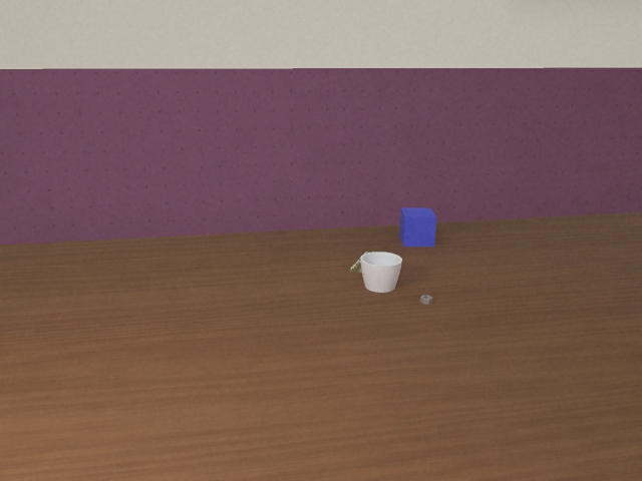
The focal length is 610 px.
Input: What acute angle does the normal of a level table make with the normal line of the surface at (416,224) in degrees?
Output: 90
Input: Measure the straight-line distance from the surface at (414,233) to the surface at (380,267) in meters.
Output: 0.203
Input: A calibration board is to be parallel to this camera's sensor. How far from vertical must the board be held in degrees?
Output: 19
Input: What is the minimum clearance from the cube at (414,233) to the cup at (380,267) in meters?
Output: 0.143
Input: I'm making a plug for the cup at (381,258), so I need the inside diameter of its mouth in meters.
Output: 0.049
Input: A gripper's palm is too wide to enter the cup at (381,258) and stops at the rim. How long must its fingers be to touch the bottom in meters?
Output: 0.036
